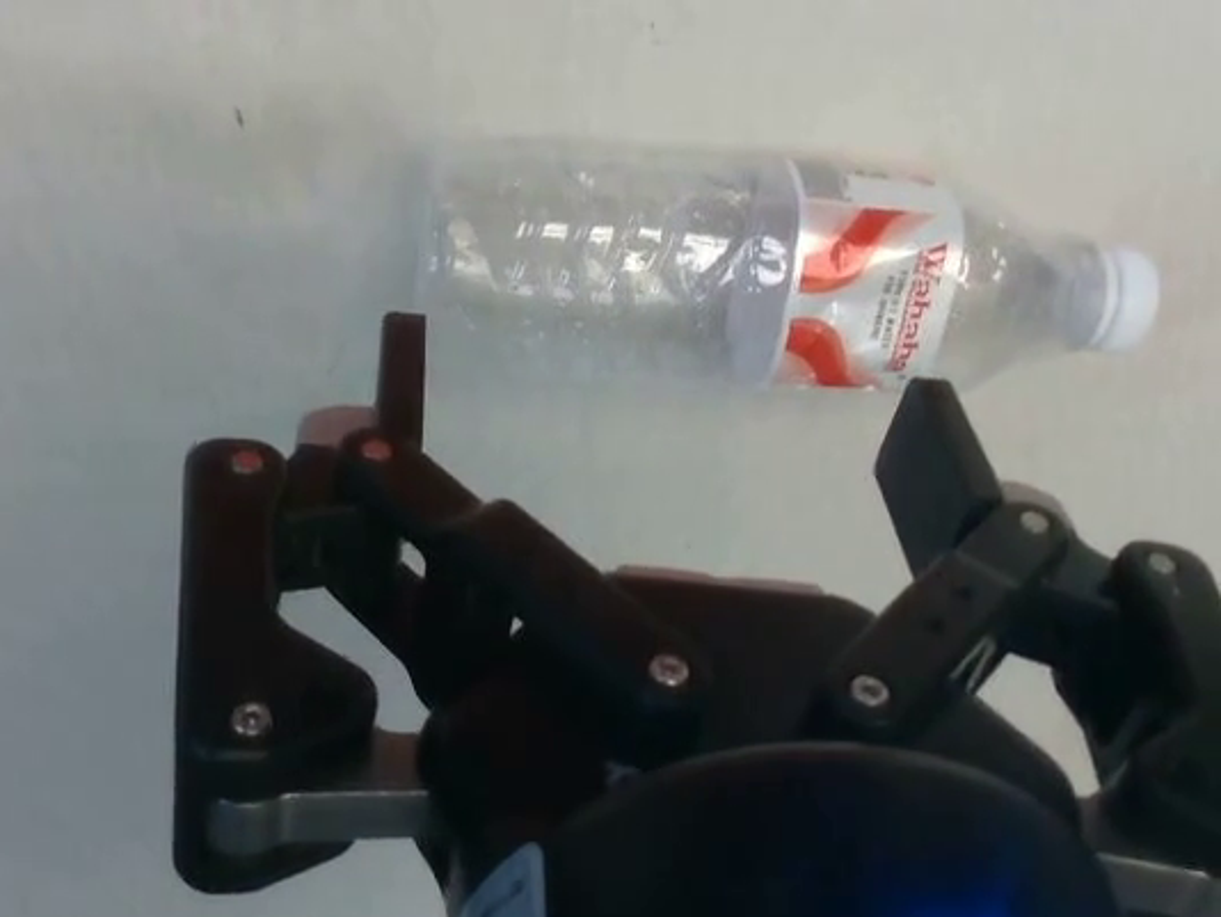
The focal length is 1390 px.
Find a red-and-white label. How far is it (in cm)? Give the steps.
Pixel: (879, 261)
Edges: (863, 384), (882, 174)
Apparent size = sqrt((882 - 863)**2 + (384 - 174)**2) = 211 px
Actual size ~ 6.0 cm
Distance from the camera = focal length * actual size / apparent size = 1390 * 6.0 / 211 = 39.5 cm
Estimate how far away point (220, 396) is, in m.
0.48
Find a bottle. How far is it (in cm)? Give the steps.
Pixel: (767, 268)
Edges: (424, 256), (1157, 285)
Apparent size = sqrt((1157 - 424)**2 + (285 - 256)**2) = 734 px
Actual size ~ 22.3 cm
Distance from the camera = focal length * actual size / apparent size = 1390 * 22.3 / 734 = 42.2 cm
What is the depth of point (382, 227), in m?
0.45
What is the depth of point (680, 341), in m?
0.42
